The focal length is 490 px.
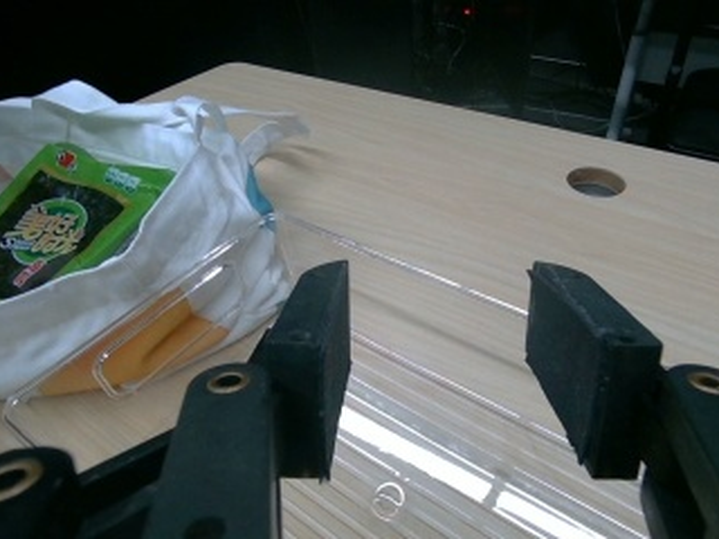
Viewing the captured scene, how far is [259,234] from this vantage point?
309 mm

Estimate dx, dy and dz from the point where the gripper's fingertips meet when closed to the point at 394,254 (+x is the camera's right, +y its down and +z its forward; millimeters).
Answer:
(9, -17, 255)

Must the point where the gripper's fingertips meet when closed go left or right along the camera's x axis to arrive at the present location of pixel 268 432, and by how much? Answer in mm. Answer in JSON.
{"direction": "left", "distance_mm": 29}

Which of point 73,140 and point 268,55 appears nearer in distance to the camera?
point 73,140

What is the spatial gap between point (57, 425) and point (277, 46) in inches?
60.81

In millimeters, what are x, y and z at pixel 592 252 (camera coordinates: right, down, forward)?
(172, -12, 347)

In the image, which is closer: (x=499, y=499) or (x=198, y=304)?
(x=499, y=499)

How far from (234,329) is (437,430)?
14.0 cm

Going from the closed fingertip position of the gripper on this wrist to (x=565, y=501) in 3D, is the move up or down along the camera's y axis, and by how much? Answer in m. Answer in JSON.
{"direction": "down", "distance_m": 0.103}

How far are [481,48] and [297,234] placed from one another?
1.79 m

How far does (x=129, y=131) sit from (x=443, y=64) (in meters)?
1.77

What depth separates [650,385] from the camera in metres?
0.07

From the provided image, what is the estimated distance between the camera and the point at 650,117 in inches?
63.39

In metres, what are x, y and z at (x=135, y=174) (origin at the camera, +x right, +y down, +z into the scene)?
(-0.149, -0.064, 0.340)

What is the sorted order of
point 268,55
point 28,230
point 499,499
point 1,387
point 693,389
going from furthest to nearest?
point 268,55 → point 28,230 → point 1,387 → point 499,499 → point 693,389

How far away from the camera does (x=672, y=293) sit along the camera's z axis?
0.31 meters

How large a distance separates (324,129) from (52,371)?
37.7 cm

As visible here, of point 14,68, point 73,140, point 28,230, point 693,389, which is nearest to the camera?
point 693,389

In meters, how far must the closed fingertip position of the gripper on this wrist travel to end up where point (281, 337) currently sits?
0.05

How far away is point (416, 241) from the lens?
0.38 meters

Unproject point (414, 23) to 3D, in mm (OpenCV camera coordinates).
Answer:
(171, -757, 1488)

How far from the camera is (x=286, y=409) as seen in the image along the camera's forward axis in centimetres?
7.4

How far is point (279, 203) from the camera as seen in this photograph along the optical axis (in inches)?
16.99

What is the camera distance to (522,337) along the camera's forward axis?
296 mm

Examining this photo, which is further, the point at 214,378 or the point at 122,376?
the point at 122,376

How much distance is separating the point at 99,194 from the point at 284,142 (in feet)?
0.71

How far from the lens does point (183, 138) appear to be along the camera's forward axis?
0.35 meters
